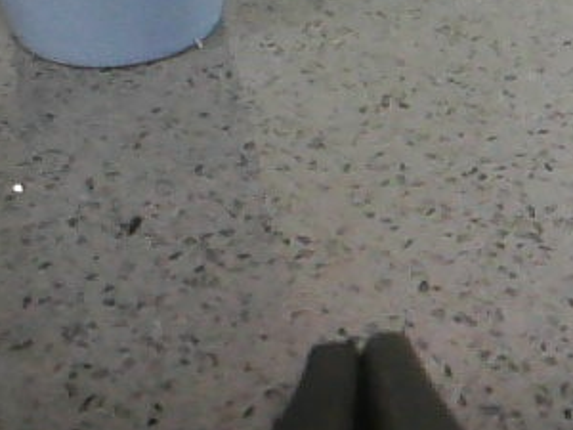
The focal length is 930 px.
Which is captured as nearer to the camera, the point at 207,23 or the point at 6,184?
the point at 6,184

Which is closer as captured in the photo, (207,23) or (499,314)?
(499,314)

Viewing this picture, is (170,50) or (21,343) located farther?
(170,50)

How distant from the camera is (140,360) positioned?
0.553ft

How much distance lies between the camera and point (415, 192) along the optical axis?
20.1cm

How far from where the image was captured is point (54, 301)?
0.591ft

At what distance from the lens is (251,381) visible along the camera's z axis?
0.539ft

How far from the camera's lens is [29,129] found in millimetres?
223

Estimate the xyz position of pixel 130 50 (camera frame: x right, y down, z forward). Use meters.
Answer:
(-0.039, -0.042, 0.239)

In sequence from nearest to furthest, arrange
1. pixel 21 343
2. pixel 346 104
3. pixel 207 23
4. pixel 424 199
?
pixel 21 343 < pixel 424 199 < pixel 346 104 < pixel 207 23

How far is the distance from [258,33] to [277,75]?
0.076ft

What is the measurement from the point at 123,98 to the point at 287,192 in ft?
0.181

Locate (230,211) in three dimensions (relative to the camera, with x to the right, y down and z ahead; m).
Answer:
(-0.012, -0.001, 0.198)

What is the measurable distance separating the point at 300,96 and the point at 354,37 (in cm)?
3.2

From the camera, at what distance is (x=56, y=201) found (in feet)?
0.665

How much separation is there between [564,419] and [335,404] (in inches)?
2.88

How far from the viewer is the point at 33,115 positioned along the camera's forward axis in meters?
0.227

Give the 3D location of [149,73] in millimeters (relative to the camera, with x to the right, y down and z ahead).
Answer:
(-35, -36, 240)

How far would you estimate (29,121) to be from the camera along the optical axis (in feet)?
0.738

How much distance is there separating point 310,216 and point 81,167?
0.053 meters

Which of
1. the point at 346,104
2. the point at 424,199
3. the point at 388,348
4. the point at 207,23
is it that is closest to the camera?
the point at 388,348

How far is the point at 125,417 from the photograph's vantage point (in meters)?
0.160

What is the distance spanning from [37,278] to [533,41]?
143mm
